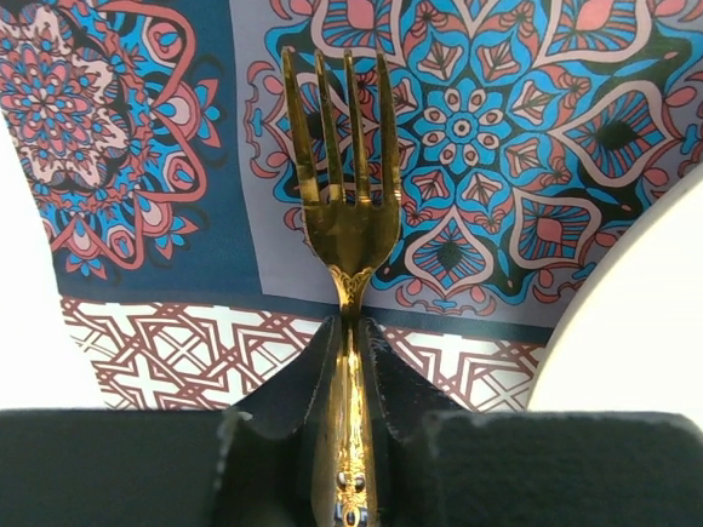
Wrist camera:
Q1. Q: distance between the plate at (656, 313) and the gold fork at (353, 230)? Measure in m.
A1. 0.081 m

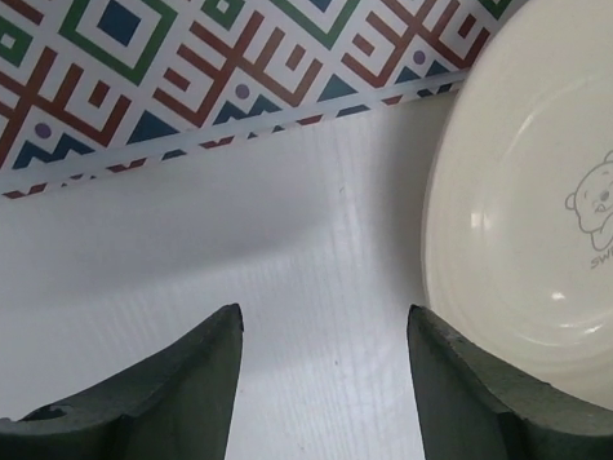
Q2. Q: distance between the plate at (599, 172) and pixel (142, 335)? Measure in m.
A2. 0.196 m

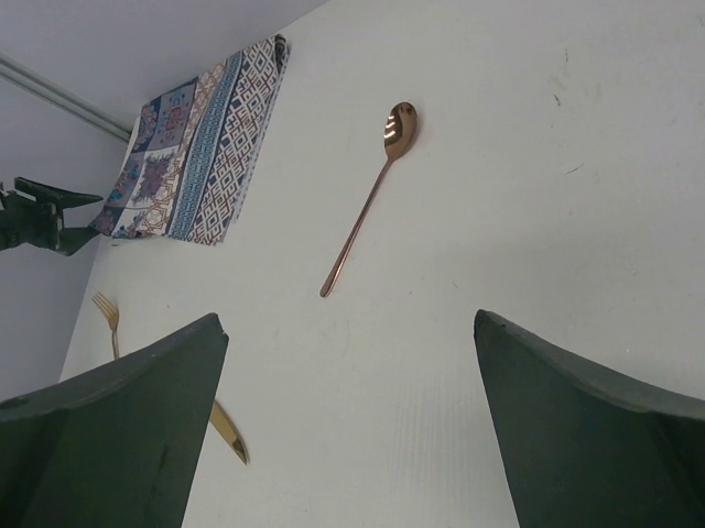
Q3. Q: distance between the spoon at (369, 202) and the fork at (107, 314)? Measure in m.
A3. 0.504 m

